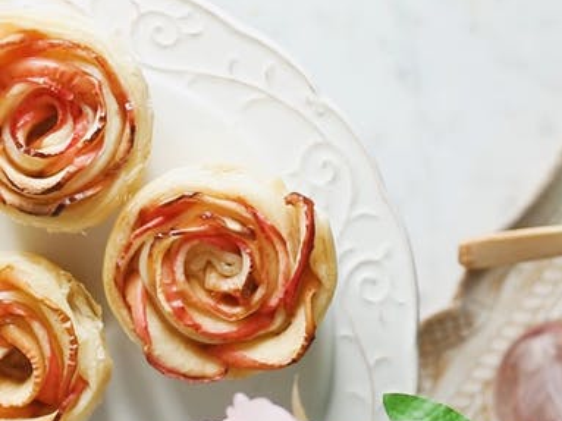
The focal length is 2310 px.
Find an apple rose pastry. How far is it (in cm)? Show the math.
Position in the image: (219, 273)
Edges: (104, 261), (333, 285)
Apparent size = √((333 − 104)² + (285 − 261)²) = 230 px
True size ≈ 8.1 cm
Distance = focal length × true size ÷ apparent size = 2310 × 8.1 ÷ 230 = 81.4 cm
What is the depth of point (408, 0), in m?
1.024
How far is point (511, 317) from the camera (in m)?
0.988
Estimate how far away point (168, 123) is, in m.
0.872
